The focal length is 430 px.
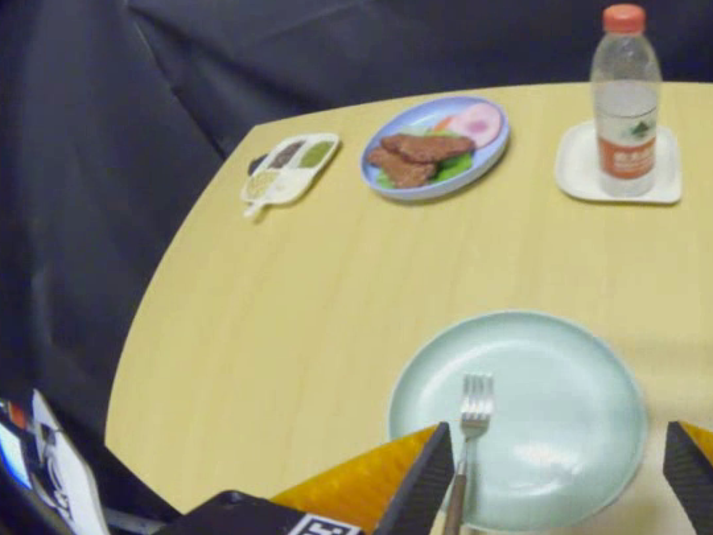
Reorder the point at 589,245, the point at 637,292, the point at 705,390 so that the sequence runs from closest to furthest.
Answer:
the point at 705,390 → the point at 637,292 → the point at 589,245

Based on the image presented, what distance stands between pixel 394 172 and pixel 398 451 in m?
0.432

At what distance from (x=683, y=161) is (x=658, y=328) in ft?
0.786

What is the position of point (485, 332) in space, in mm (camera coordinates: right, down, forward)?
(104, 62, 338)

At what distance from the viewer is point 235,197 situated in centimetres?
73.6

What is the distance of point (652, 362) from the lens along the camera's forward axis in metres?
0.264

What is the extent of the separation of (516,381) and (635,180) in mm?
249

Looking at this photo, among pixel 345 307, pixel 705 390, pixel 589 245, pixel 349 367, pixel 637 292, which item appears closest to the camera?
pixel 705 390

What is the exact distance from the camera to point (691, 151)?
35.3 cm

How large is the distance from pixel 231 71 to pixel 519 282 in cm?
90.6

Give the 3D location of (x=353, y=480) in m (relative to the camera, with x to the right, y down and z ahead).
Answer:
(-0.009, 0.069, 0.111)

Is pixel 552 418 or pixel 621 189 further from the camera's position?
pixel 621 189

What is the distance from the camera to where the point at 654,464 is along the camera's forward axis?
221mm

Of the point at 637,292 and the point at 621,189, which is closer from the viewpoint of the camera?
the point at 637,292

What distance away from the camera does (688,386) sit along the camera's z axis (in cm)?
23.7

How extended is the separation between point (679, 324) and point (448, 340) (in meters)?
0.196

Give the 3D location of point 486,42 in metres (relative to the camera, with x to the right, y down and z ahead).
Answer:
(0.181, -0.444, 0.618)

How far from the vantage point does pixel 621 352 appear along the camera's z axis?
0.284 m

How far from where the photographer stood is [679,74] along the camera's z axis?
0.486m

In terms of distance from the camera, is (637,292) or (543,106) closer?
(637,292)

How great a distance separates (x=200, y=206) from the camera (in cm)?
79.6

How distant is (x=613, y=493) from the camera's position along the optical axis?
21.1cm

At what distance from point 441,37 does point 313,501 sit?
0.772 m
